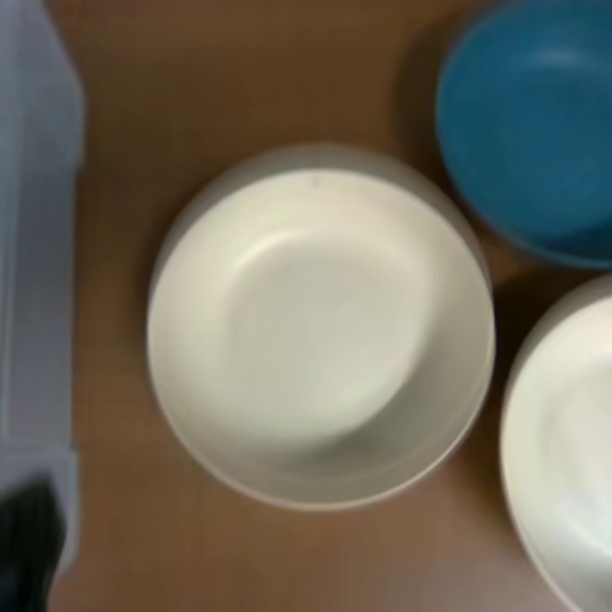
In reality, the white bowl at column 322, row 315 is 20 cm wide.
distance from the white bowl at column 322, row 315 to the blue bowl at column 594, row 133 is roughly 25 cm
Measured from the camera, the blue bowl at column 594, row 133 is 42 cm away.
